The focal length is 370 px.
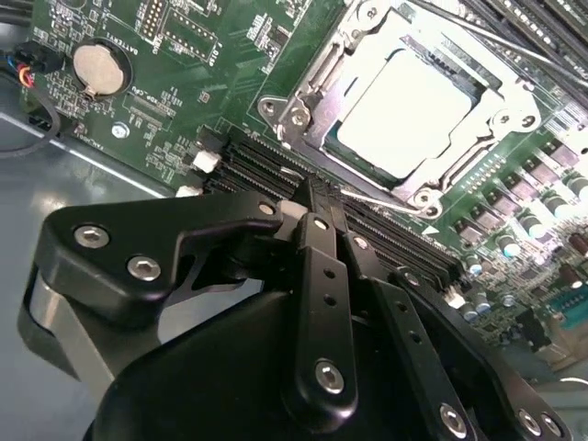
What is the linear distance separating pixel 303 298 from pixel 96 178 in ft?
0.425

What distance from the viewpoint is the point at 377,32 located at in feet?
0.428

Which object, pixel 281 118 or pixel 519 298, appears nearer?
pixel 281 118

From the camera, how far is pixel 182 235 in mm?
83

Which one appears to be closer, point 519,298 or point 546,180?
point 546,180

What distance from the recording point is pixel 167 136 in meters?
0.166

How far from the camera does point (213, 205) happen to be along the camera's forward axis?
9.9 centimetres

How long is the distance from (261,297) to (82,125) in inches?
5.31

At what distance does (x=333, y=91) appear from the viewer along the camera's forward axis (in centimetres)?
14.3

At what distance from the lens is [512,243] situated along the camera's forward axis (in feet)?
0.593

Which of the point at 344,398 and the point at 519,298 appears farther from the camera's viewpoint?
the point at 519,298

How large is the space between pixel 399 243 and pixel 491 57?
3.72 inches

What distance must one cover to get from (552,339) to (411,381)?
18.1cm

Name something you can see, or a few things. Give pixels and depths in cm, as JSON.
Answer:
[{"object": "cpu cover", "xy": [317, 96], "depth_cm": 14.6}, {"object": "round silver coin battery", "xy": [97, 69], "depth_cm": 14.5}]

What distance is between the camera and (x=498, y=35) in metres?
0.133

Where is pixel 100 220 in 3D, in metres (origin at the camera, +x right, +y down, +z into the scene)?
(-0.040, 0.000, 0.075)

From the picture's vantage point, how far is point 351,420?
0.064 m

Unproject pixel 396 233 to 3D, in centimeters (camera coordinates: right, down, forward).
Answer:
(5.4, 0.8, 18.8)
